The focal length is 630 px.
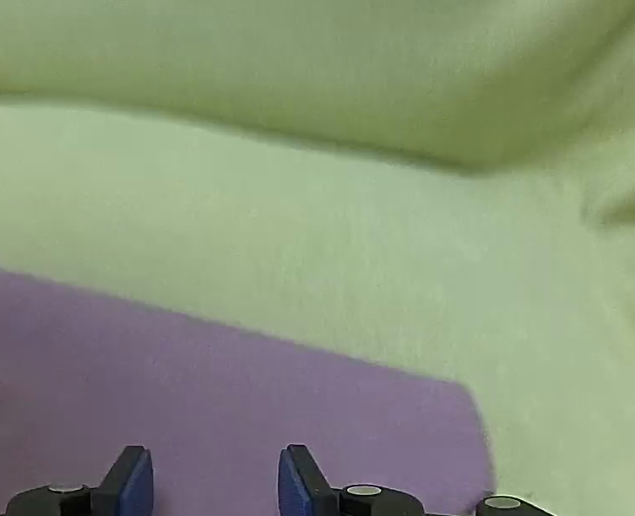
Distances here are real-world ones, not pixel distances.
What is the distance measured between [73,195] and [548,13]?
0.388 meters

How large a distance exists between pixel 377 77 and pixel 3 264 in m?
0.308

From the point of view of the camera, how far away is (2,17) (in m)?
0.458

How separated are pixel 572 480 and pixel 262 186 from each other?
32.5 cm

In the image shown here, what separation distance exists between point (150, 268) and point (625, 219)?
0.397m

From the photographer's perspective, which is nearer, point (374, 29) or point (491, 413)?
point (491, 413)

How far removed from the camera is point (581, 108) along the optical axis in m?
0.490

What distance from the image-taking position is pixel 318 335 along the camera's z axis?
34.7 centimetres

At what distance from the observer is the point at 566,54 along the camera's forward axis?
463 mm

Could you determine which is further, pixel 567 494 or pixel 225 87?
pixel 225 87

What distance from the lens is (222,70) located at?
1.578ft

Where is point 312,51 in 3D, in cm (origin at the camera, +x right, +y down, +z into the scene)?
(-0.1, -16.1, 47.1)

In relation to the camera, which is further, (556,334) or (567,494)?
(556,334)

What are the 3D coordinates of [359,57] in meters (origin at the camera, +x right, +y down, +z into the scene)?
(0.035, -0.156, 0.473)

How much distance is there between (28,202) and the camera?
0.414 metres

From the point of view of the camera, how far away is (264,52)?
473 mm

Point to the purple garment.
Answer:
[75,370]

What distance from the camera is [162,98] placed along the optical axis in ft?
1.623
